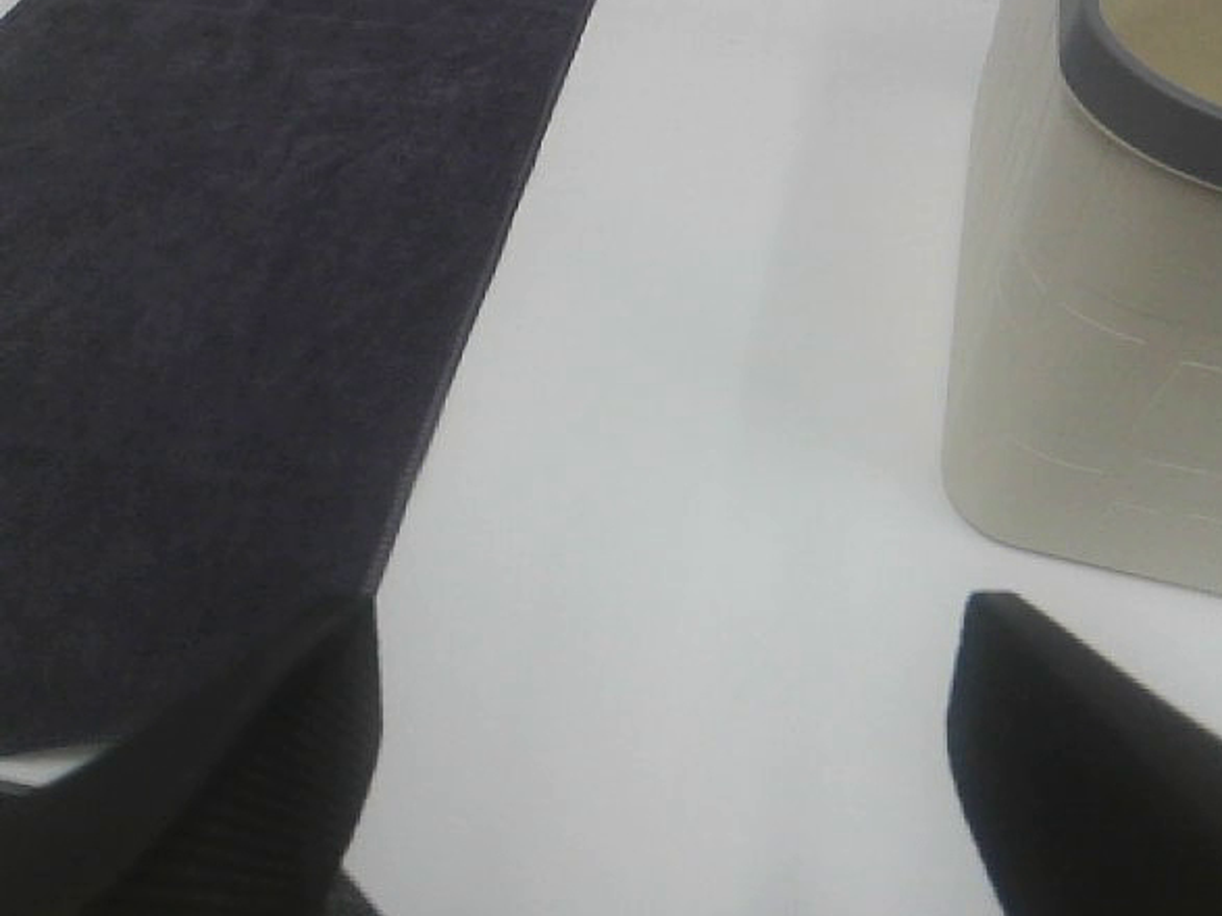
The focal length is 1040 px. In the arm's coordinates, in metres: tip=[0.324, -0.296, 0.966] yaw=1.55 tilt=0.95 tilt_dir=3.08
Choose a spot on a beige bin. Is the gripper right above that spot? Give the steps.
Beige bin: pixel (1139, 386)
Going straight down, the gripper lands: below the image
Gap right in the image ≈ 0.164 m
Gap up in the image ≈ 0.144 m
Image right, in the arm's axes = (cos(yaw), sin(yaw)) = (cos(1.55), sin(1.55)) = (0.021, 1.000)
Image up, in the arm's axes = (-sin(yaw), cos(yaw)) = (-1.000, 0.021)
Move = gap right × image right + gap up × image up = 0.164 × (0.021, 1.000) + 0.144 × (-1.000, 0.021) = (-0.141, 0.167) m
Target = tip + move = (0.324, -0.296) + (-0.141, 0.167) = (0.183, -0.129) m
Distance to move = √((-0.141)² + 0.167²) = 0.219 m
Lined up (within 0.02 m)? 0.219 ≥ 0.02, so no
